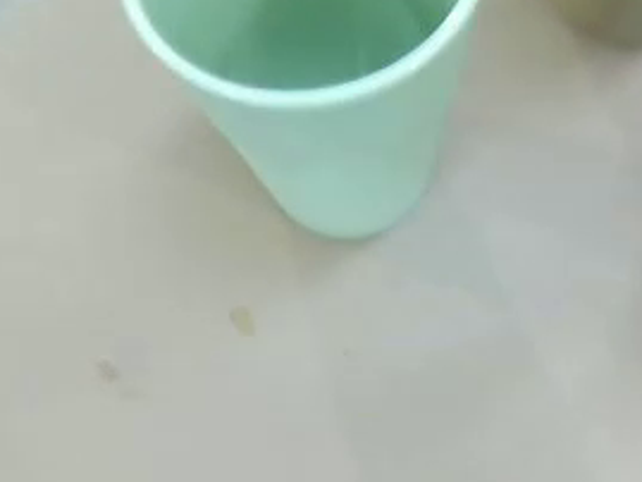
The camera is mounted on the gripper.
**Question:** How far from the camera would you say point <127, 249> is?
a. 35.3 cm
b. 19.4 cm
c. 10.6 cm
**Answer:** a

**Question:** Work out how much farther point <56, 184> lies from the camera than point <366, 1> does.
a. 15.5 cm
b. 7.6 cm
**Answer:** b

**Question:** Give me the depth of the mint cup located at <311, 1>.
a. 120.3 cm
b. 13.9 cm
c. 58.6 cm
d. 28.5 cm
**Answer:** d

